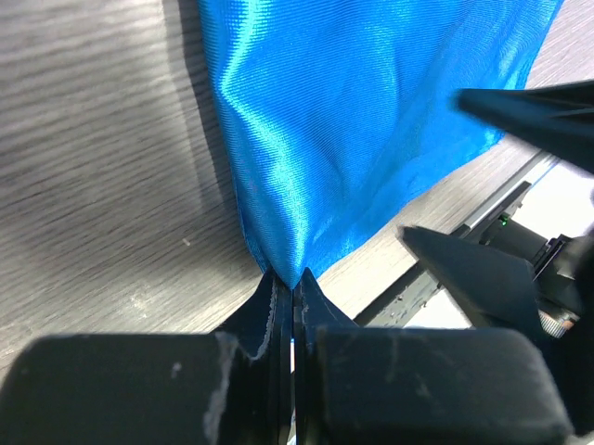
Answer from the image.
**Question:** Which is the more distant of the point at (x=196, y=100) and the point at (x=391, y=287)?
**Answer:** point at (x=391, y=287)

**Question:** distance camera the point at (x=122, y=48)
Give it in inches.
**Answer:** 2.8

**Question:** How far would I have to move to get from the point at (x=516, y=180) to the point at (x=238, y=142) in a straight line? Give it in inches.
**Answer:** 18.3

